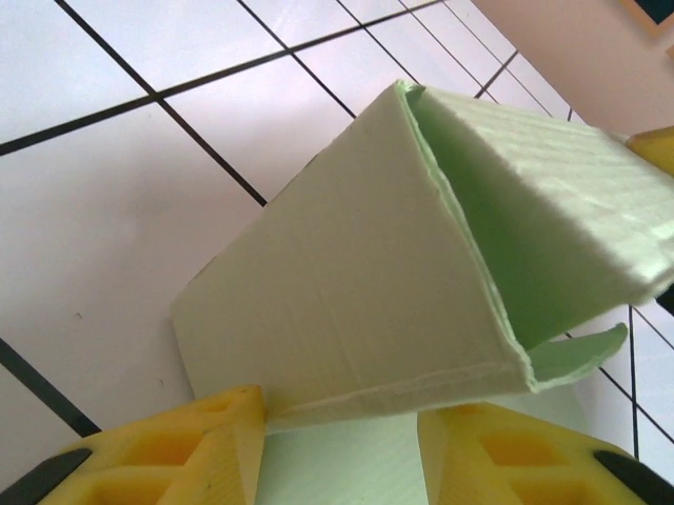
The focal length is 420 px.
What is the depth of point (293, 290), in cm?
8.4
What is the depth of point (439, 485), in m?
0.077
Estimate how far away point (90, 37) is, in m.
0.168
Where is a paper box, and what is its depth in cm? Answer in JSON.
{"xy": [461, 228], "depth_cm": 5.6}
